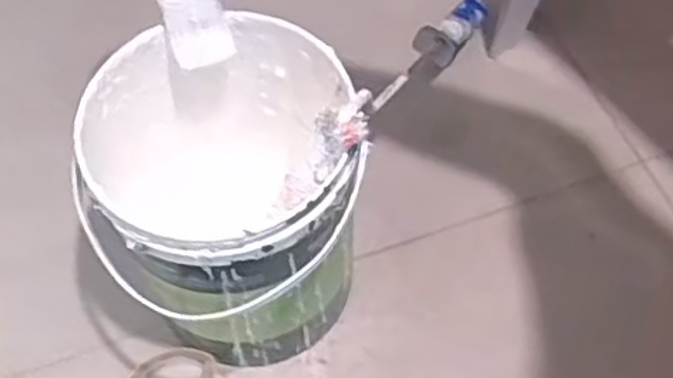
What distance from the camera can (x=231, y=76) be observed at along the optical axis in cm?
57.6

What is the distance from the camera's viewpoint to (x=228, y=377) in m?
0.61

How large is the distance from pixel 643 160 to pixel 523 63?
5.61 inches

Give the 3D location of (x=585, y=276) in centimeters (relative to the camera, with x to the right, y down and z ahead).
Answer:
(20.0, 7.0, 65.2)

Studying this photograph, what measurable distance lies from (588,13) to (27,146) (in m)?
0.55

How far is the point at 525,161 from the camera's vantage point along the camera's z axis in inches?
28.11

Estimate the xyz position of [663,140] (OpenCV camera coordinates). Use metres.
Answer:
(0.288, -0.042, 0.721)

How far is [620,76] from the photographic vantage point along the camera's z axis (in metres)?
0.76

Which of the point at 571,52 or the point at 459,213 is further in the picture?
the point at 571,52

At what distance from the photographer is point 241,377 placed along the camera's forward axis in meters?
0.61

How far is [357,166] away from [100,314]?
10.66 inches

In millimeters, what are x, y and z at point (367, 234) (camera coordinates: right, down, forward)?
(26, 39, 680)

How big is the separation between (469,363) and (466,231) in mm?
113

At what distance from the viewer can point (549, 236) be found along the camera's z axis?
67.2cm

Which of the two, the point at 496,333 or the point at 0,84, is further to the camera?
the point at 0,84

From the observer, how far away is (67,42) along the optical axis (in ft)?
2.66

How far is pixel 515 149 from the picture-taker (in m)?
0.72

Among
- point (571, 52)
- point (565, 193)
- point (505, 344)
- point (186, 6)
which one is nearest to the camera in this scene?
point (186, 6)

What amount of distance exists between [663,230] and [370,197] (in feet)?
0.80

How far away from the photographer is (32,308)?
25.63 inches

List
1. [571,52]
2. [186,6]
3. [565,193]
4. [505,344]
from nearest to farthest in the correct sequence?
[186,6] < [505,344] < [565,193] < [571,52]

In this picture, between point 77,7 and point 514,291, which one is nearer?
point 514,291

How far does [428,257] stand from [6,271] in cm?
35.4
